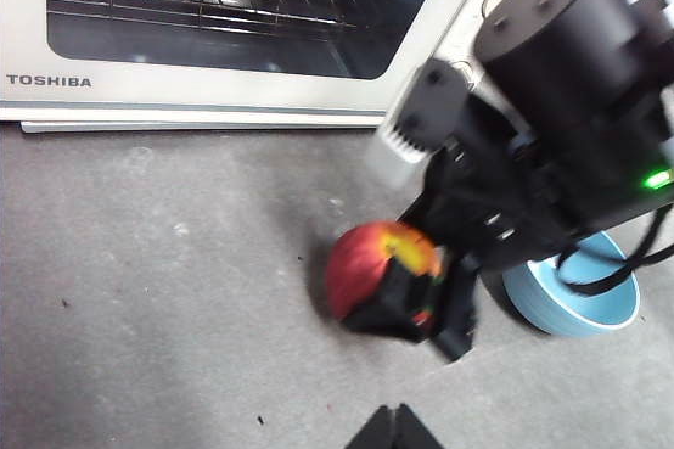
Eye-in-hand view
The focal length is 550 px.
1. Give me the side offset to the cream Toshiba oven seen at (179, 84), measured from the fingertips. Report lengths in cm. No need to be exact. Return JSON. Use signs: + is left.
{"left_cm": 14}
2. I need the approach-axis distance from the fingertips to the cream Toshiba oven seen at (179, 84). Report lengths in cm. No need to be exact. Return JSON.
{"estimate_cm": 27}
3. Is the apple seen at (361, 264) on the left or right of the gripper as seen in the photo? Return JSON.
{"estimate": "left"}
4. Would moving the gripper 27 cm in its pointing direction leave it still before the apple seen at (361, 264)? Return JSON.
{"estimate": false}
